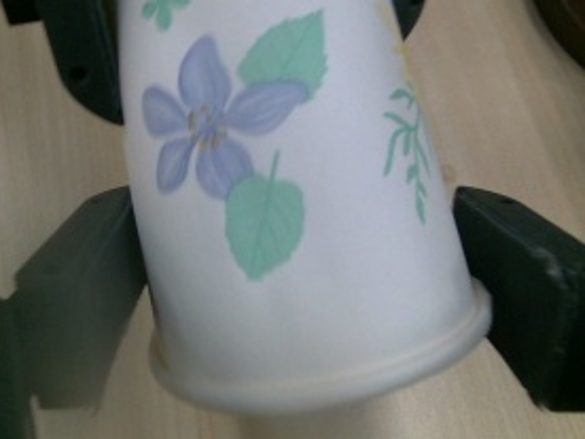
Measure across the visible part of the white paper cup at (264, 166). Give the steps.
Physical size ≈ 4.3 cm
Edges: (132, 182), (431, 147)
Apparent size = √((431 − 132)² + (182 − 147)²) = 301 px
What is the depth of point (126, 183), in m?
0.14
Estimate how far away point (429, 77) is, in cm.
15.9
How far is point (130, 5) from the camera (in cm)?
6.4
